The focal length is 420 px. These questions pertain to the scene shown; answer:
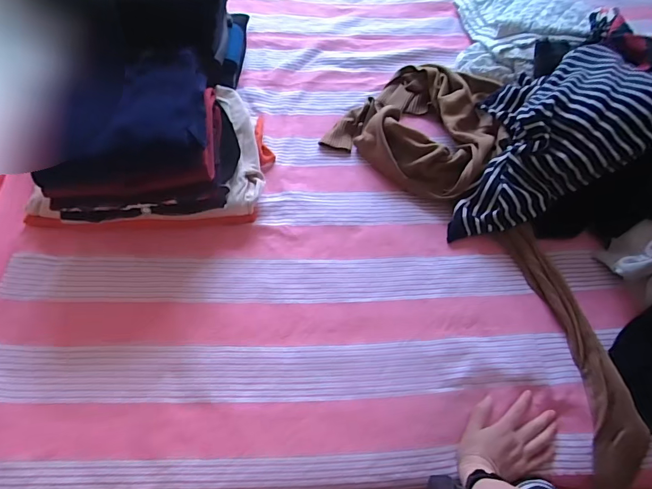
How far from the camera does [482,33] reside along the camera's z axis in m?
1.04

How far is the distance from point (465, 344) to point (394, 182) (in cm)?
35.3

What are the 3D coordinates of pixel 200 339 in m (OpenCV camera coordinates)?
(-0.202, 0.154, 0.696)

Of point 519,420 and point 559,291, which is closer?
point 519,420

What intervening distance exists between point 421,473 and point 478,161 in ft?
1.82

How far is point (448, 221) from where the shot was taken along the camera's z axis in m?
0.79

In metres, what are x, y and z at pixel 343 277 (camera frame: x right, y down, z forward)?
(0.032, 0.060, 0.763)

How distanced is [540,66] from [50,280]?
3.563ft

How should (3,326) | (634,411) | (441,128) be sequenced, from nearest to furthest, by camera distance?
(634,411) → (3,326) → (441,128)

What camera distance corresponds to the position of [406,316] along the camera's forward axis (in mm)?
730

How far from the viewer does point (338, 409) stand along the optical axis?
0.65 metres

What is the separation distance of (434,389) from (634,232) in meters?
0.47

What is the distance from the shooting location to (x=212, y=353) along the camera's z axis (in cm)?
68.6

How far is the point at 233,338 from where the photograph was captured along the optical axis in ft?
2.28

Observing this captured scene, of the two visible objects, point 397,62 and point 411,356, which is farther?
point 397,62

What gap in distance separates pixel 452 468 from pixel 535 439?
13.8 cm

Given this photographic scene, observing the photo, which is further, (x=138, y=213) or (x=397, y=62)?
(x=397, y=62)

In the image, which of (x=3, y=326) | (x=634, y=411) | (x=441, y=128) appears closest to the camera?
(x=634, y=411)

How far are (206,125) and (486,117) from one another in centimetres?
60.2

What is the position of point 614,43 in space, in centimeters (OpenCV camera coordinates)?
(61.9, -43.1, 86.5)

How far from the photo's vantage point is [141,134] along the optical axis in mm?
645

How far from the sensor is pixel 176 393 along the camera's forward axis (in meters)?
0.67

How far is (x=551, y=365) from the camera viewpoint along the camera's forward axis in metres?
0.66
